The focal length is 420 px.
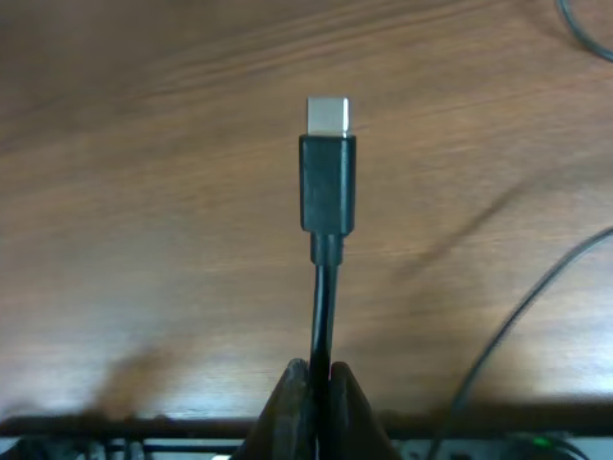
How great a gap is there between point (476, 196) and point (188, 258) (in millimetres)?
269

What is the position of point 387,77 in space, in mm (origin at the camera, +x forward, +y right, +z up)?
(335, 66, 125)

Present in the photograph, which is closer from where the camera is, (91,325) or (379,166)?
(379,166)

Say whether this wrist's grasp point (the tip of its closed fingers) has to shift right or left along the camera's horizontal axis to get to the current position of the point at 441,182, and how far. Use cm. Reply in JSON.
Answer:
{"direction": "right", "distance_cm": 10.3}

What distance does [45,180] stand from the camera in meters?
0.469

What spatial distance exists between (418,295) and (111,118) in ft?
1.152

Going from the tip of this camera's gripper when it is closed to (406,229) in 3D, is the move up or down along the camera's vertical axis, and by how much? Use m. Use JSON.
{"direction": "up", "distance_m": 0.035}

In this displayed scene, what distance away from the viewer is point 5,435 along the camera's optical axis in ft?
1.650

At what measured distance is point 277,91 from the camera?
0.369m

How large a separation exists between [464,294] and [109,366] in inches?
14.55

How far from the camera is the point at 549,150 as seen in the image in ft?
0.974

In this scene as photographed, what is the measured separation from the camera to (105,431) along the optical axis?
452 millimetres

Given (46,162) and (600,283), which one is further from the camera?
(46,162)

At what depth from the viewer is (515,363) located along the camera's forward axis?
0.312 meters

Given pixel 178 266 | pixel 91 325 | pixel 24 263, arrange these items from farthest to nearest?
1. pixel 24 263
2. pixel 91 325
3. pixel 178 266

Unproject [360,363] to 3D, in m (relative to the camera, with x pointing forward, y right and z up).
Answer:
(0.354, 0.047, -0.114)

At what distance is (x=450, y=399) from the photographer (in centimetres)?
33.0

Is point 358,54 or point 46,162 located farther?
point 46,162

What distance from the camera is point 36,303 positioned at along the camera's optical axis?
481 mm

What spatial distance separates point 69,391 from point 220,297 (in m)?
0.227

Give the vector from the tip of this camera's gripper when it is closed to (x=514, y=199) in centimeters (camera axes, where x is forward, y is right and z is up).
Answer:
(21.2, 15.3, 5.7)

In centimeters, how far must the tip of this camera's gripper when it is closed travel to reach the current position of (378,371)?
27.4

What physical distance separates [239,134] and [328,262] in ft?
1.035

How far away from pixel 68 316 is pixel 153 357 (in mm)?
119

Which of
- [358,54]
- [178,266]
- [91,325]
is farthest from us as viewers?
[91,325]

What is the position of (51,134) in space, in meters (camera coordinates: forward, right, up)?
(0.463, -0.279, 0.104)

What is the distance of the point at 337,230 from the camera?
0.088 m
